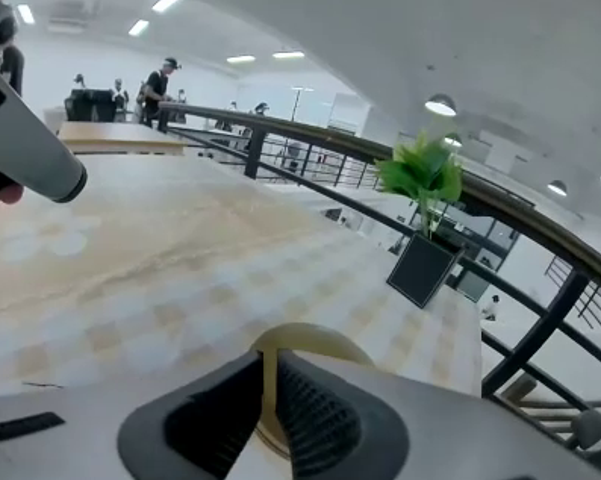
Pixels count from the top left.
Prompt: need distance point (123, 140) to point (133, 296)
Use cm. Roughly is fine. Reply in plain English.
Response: The distance of point (123, 140) from point (133, 296) is about 136 cm.

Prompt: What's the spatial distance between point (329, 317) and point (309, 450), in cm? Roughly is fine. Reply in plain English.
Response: Point (329, 317) and point (309, 450) sit about 24 cm from each other.

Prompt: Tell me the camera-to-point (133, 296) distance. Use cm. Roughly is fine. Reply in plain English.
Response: Along the camera's viewing axis, point (133, 296) is 22 cm out.

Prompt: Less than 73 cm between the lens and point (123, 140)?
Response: No

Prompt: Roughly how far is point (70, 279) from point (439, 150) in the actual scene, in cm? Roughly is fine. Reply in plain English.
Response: The actual distance between point (70, 279) and point (439, 150) is close to 56 cm.

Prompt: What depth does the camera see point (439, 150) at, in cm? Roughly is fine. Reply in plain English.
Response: The range from the camera to point (439, 150) is 33 cm.

